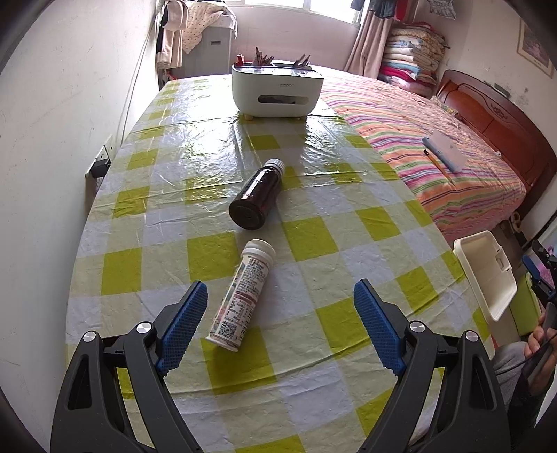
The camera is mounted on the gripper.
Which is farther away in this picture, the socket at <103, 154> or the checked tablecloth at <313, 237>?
the socket

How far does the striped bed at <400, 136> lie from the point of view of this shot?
~0.517 m

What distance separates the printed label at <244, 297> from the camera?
~0.173 m

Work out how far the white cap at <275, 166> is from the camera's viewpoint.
~0.284 m

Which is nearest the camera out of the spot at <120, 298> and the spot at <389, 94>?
the spot at <120, 298>

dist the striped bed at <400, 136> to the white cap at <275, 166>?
~0.468 m

